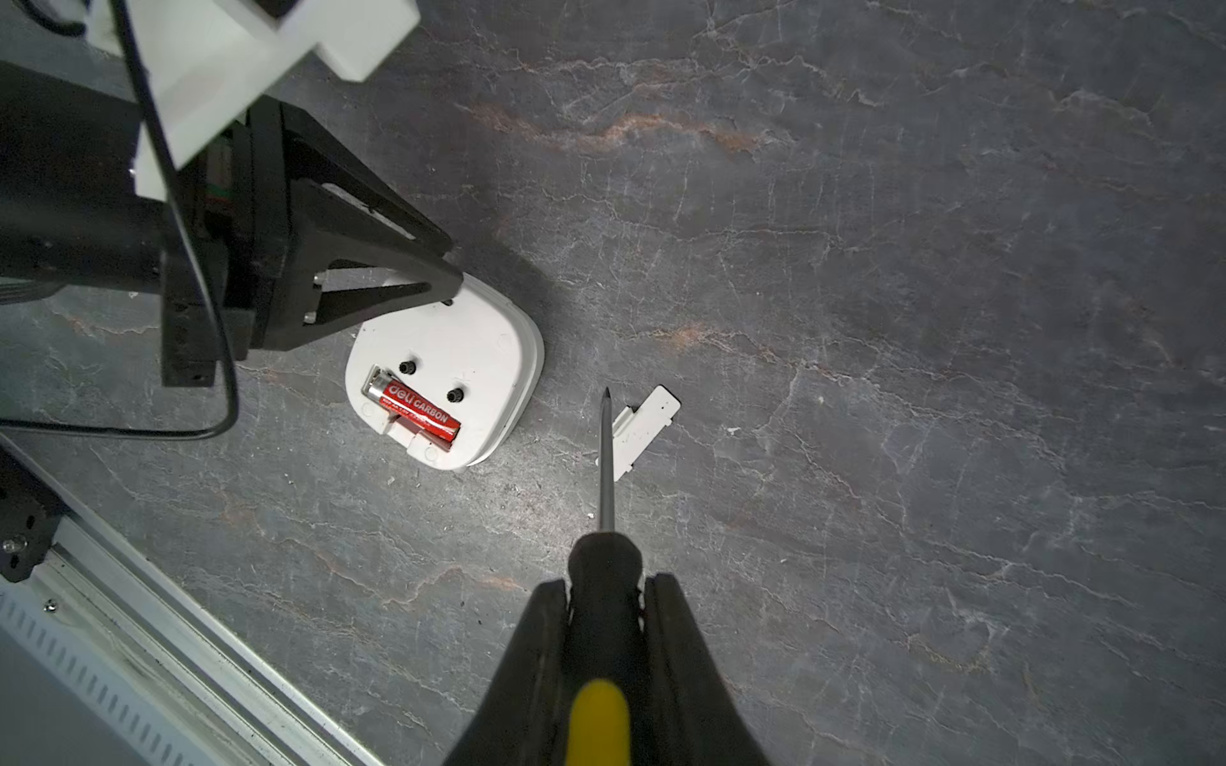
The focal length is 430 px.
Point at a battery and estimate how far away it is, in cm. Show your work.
Pixel: (428, 421)
Edges: (368, 378), (454, 439)
Size in the image = √((454 - 368)² + (439 - 378)²) = 105 px
Physical size ≈ 5.4 cm
Depth = focal length · physical size / size in the image = 430 · 5.4 / 105 = 22.1 cm
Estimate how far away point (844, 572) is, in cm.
23.3
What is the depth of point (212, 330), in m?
0.13
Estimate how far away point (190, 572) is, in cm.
30.4
